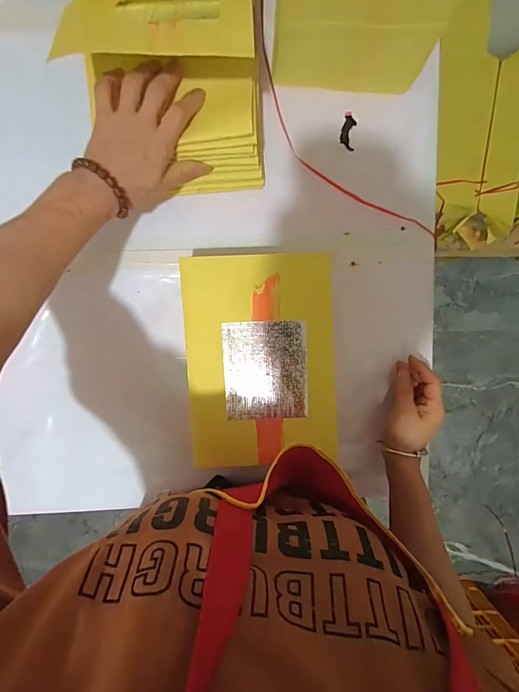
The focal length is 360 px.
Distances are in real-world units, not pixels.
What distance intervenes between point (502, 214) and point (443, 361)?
1.824 feet

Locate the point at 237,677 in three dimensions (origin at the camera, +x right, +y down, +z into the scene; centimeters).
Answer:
(-1.0, 14.9, 15.5)

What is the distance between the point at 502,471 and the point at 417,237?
4.735 feet

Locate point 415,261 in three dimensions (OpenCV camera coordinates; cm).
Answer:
(19.2, -10.3, 44.8)

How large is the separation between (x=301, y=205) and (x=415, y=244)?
0.148 metres

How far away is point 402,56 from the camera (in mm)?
380

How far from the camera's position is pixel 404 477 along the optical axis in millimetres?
407

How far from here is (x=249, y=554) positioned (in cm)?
21.0

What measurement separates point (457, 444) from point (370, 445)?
122.3 centimetres

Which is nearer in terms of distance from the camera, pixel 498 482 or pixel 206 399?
pixel 206 399

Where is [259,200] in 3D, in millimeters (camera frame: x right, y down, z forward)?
(0, -173, 437)

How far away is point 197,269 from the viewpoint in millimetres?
378

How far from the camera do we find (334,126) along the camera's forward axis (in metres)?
0.434

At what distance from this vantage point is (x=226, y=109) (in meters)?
0.361

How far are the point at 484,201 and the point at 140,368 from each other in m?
1.136

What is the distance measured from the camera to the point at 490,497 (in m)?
1.453

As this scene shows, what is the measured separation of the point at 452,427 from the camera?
1430 mm

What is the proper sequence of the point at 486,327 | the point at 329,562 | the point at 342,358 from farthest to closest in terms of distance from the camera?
the point at 486,327 > the point at 342,358 > the point at 329,562

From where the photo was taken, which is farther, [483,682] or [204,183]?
[204,183]

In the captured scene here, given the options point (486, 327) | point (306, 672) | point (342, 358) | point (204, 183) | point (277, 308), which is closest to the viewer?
point (306, 672)

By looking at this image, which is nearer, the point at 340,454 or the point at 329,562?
the point at 329,562

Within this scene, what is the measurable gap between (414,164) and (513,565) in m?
1.748

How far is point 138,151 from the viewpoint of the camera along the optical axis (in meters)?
0.343
